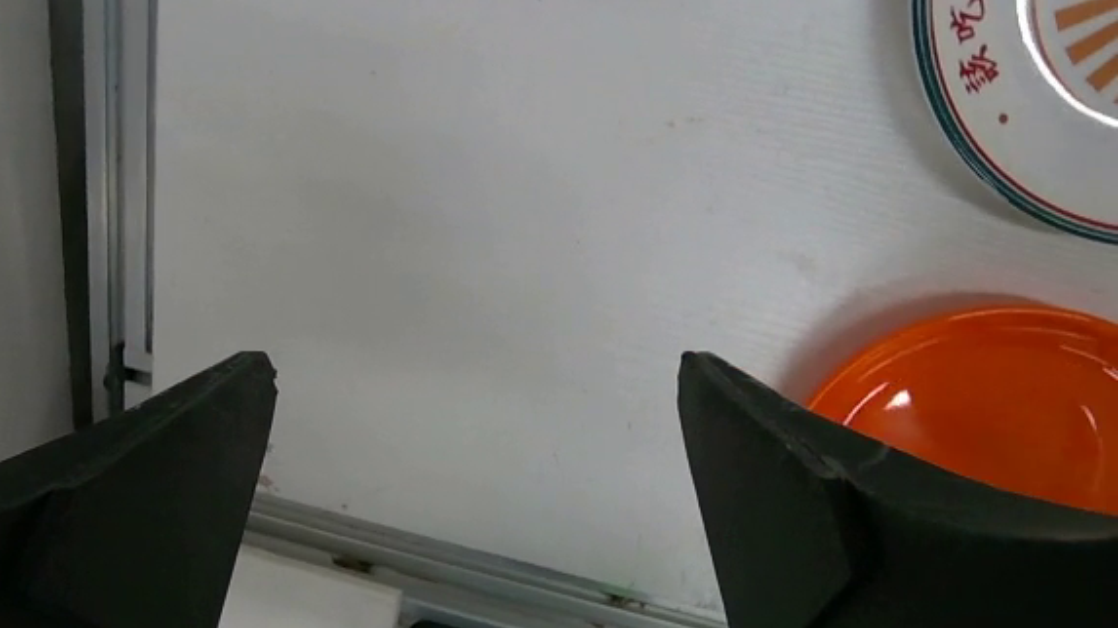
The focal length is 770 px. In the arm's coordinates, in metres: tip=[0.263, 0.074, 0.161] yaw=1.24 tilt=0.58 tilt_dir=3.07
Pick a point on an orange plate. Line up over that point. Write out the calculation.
Orange plate: pixel (998, 394)
Going straight down, the gripper lands at: (550, 199)
Offset right in the image ≈ 0.169 m
Offset up in the image ≈ -0.070 m
Image right, in the arm's axes = (cos(yaw), sin(yaw)) = (cos(1.24), sin(1.24)) = (0.325, 0.946)
Image up, in the arm's axes = (-sin(yaw), cos(yaw)) = (-0.946, 0.325)
Move = offset right × image right + offset up × image up = 0.169 × (0.325, 0.946) + (-0.070) × (-0.946, 0.325) = (0.121, 0.137) m
New position = tip + move = (0.263, 0.074) + (0.121, 0.137) = (0.384, 0.211) m
Length of the move = √(0.121² + 0.137²) = 0.183 m
Already lined up (within 0.02 m)? 0.183 ≥ 0.02, so no
